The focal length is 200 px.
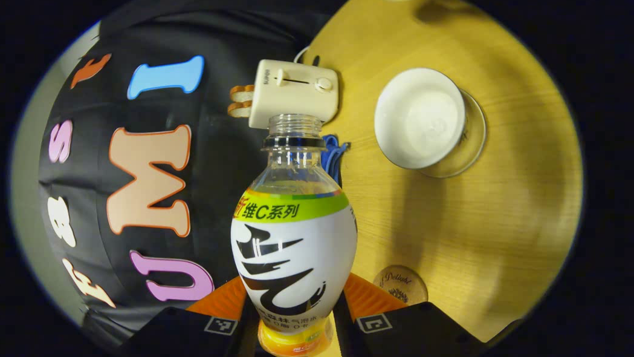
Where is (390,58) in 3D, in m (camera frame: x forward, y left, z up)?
(0.235, -0.120, 0.213)

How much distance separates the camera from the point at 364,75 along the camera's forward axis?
0.300 metres

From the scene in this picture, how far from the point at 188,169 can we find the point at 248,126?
0.816 feet

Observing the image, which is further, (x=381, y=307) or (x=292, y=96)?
(x=292, y=96)

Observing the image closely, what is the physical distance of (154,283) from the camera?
43.7 centimetres

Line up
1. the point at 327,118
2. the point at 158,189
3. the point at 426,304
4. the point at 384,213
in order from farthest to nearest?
1. the point at 158,189
2. the point at 327,118
3. the point at 384,213
4. the point at 426,304

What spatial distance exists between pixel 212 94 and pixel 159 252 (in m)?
0.640

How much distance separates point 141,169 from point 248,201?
0.611 m

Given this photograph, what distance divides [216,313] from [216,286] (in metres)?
0.706

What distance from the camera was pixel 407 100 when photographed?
0.554 ft

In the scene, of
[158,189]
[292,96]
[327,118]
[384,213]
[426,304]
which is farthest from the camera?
[158,189]

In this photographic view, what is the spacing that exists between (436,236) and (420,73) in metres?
0.186

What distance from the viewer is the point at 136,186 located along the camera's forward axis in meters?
0.405

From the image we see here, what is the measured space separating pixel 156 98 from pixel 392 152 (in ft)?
2.323

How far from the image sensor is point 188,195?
502 mm

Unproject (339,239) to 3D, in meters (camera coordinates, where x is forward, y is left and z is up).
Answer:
(0.081, -0.011, -0.030)

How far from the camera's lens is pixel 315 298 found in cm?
7.7

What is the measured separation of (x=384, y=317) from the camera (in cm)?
6.3

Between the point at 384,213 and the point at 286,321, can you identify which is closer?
the point at 286,321

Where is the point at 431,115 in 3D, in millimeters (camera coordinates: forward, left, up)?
(157, -113, 70)

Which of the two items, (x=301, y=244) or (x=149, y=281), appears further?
(x=149, y=281)

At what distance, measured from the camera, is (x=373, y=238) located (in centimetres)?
26.8

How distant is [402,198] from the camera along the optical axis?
228 millimetres
